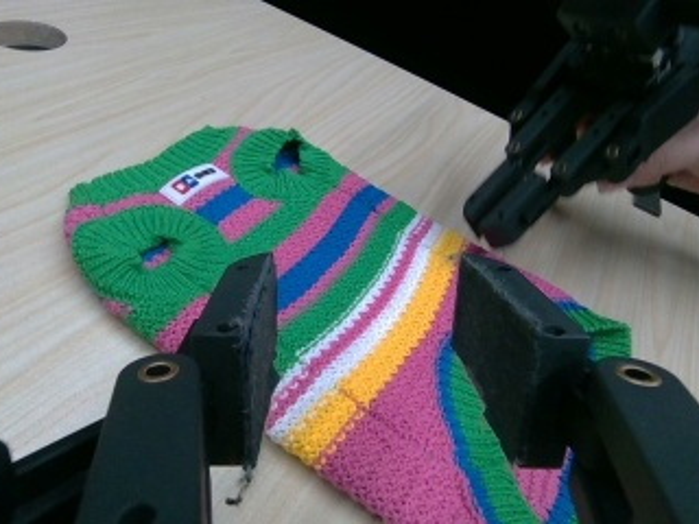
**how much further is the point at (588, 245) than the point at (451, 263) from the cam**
0.066 m.

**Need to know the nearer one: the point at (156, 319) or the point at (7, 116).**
The point at (156, 319).

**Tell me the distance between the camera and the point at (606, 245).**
0.332 m.

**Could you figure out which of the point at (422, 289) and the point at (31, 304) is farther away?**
The point at (422, 289).

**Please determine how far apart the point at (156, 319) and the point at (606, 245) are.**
0.294 m.

